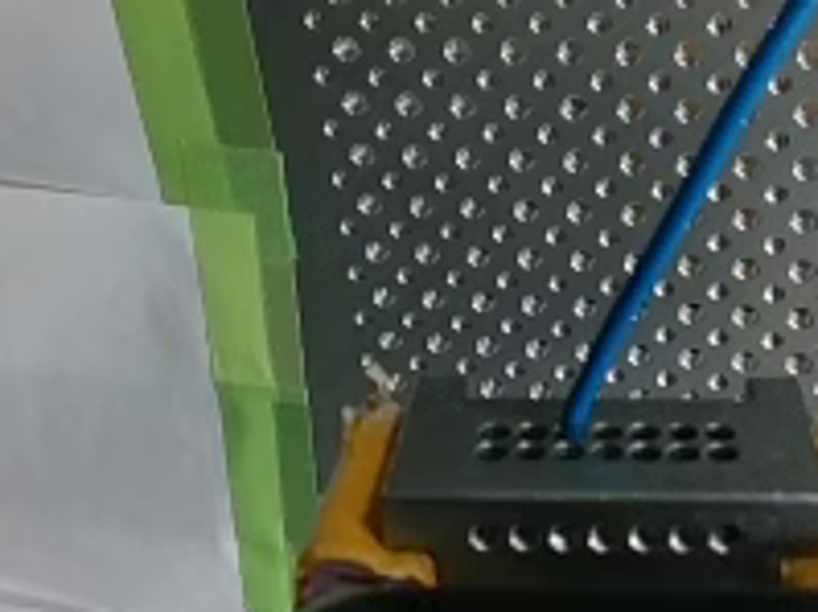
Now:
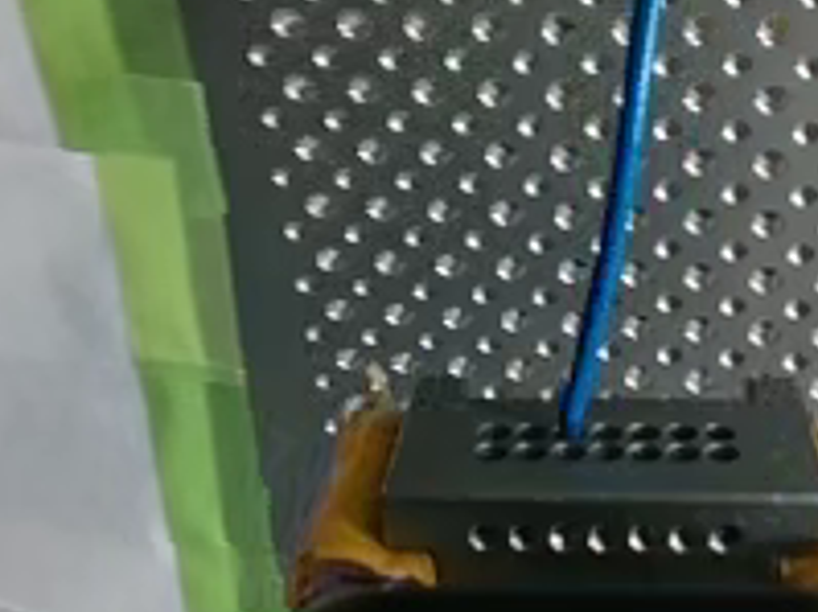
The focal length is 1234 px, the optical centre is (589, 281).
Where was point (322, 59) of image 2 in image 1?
[381, 132]
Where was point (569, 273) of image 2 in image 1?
[582, 308]
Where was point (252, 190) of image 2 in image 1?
[320, 240]
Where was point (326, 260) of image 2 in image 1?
[380, 298]
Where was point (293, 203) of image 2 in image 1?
[355, 250]
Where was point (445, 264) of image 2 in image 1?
[479, 301]
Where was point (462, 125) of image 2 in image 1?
[494, 186]
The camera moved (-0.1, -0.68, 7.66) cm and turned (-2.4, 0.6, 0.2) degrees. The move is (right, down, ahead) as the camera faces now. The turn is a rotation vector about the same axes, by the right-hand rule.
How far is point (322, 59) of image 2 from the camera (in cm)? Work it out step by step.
Match in image 1: (381, 132)
Lens distortion: small
Without the rotation = (381, 132) rotated by (2.4, -0.6, -0.2) degrees = (366, 80)
Disparity in x = 366 − 322 = 44 px
Pixels from centre = 366 − 589 = -223 px
Depth = (focal length × move right − pixels from centre × move ahead) / disparity = (1234 × (-0.1) − (-223) × 7.66) / 44 = (-123.4 − (-1708.18)) / 44 = 1584.78 / 44 = 36.0 cm
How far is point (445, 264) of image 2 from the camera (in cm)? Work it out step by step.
Match in image 1: (479, 301)
Lens distortion: small
Without the rotation = (479, 301) rotated by (2.4, -0.6, -0.2) degrees = (466, 250)
Disparity in x = 466 − 445 = 21 px
Pixels from centre = 466 − 589 = -123 px
Depth = (focal length × move right − pixels from centre × move ahead) / disparity = (1234 × (-0.1) − (-123) × 7.66) / 21 = (-123.4 − (-942.18)) / 21 = 818.78 / 21 = 39.0 cm
